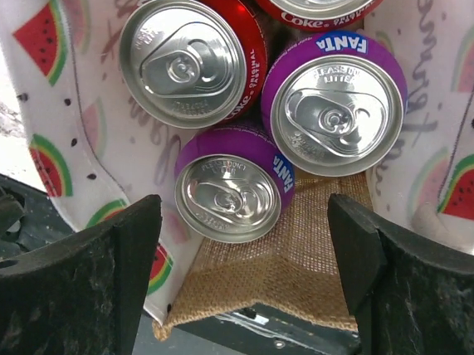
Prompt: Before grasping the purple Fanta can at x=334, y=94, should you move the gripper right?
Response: yes

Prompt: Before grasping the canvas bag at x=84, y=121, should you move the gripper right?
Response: no

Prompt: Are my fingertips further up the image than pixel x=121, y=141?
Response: No.

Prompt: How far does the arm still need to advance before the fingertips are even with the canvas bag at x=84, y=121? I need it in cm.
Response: About 2.4 cm along the axis.

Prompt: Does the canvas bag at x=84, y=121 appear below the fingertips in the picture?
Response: No.

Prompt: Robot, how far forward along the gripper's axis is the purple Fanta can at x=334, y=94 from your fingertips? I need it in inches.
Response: Looks like 0.9 in.

